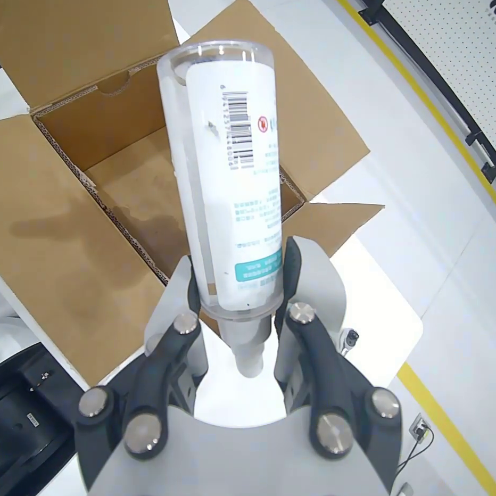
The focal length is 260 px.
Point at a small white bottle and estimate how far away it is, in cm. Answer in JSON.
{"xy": [217, 89], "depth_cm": 7.6}
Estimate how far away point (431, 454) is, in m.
1.264
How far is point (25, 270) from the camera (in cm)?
23.4
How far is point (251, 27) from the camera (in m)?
0.358
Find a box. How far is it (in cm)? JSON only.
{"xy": [65, 194], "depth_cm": 27.7}
